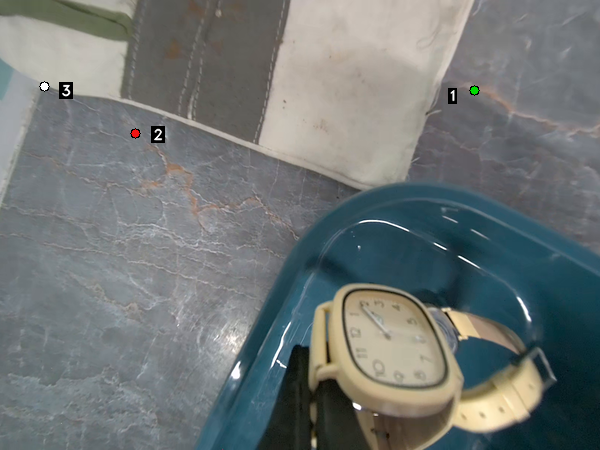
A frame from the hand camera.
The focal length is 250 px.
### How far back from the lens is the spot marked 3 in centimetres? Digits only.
14.6

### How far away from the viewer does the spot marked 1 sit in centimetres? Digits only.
13.2

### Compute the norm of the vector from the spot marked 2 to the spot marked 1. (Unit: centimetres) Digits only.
19.1

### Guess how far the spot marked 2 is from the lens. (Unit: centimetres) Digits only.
14.7

